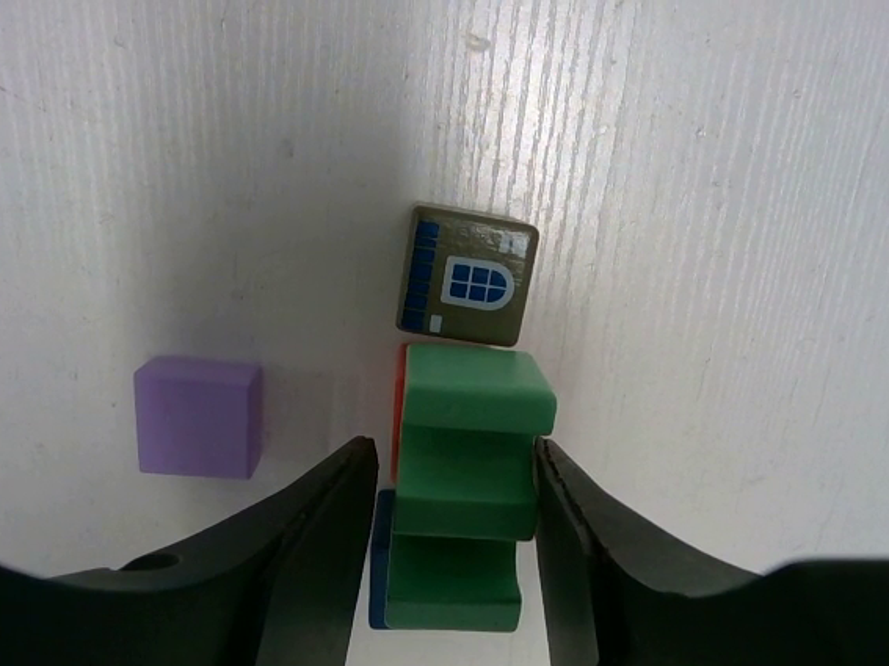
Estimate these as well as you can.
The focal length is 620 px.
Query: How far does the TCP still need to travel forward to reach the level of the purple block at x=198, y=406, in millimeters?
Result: 16 mm
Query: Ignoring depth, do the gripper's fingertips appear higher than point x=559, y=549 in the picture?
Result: yes
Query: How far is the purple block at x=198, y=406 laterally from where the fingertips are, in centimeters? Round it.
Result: 7 cm to the left
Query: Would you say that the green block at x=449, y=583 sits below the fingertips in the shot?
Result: yes
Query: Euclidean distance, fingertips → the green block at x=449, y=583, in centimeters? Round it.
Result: 3 cm
